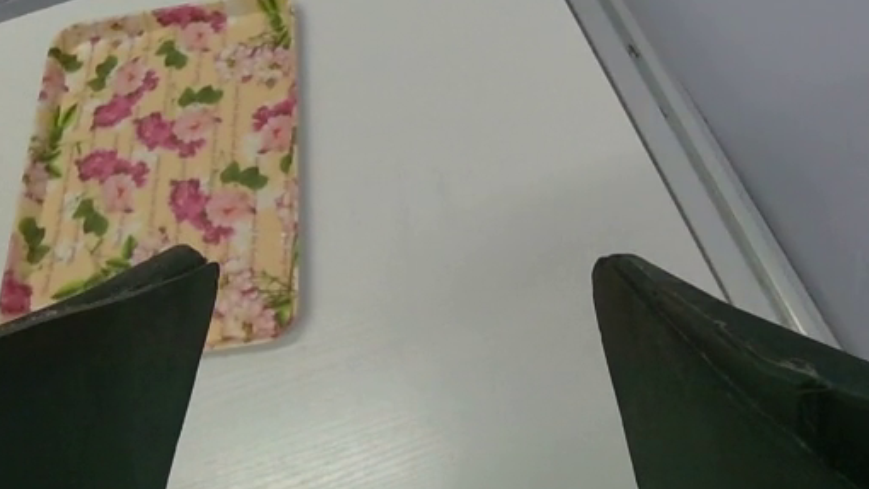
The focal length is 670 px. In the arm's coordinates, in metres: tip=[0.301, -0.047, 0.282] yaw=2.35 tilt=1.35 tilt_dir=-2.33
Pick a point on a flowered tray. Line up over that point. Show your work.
Flowered tray: pixel (166, 137)
Where the gripper would land: (471, 421)
Error right in the picture ≈ -0.227 m
Error up in the picture ≈ 0.210 m
Picture right, in the arm's axes = (cos(yaw), sin(yaw)) = (cos(2.35), sin(2.35)) = (-0.703, 0.711)
Picture up, in the arm's axes = (-sin(yaw), cos(yaw)) = (-0.711, -0.703)
Move = error right * picture right + error up * picture up = -0.227 * (-0.703, 0.711) + 0.210 * (-0.711, -0.703) = (0.010, -0.309) m
Target = tip + move = (0.301, -0.047) + (0.010, -0.309) = (0.311, -0.356) m
Distance to move = sqrt(0.010^2 + (-0.309)^2) = 0.309 m
Already lined up (within 0.02 m)? 0.309 >= 0.02, so no
